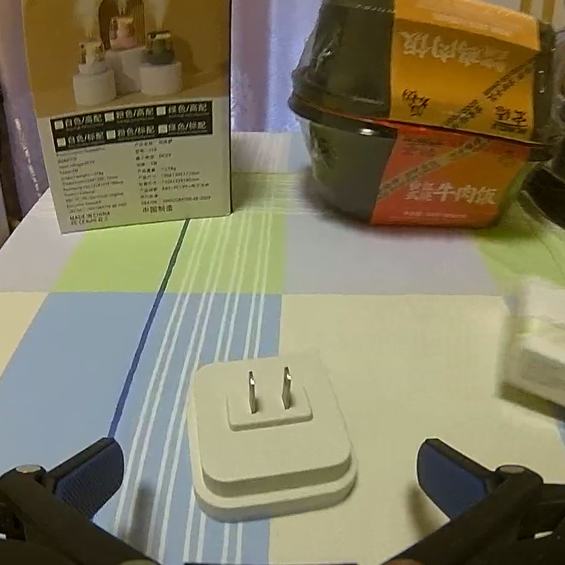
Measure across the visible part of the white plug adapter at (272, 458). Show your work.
Actual span ~ 6.2 cm
Endpoints: (261, 358), (279, 515)
Apparent span = sqrt((279 - 261)**2 + (515 - 358)**2) = 158 px
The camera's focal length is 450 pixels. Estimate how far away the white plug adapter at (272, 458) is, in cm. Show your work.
Depth = focal length * actual span / apparent span = 450 * 6.2 / 158 = 17.7 cm
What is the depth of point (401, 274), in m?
0.28
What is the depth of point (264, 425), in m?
0.16
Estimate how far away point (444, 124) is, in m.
0.24
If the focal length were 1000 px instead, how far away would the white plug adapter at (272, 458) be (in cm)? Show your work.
Depth = focal length * actual span / apparent span = 1000 * 6.2 / 158 = 39.2 cm
